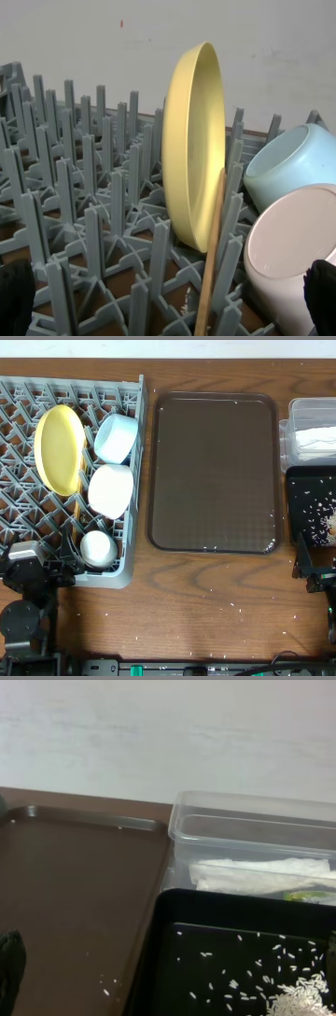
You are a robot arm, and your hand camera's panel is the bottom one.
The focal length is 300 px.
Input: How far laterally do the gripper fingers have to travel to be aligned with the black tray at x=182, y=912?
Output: 1.2 cm to the right.
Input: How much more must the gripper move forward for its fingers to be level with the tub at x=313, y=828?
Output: 32.3 cm.
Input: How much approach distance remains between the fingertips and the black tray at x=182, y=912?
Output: 19.8 cm.
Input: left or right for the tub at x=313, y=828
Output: Right.
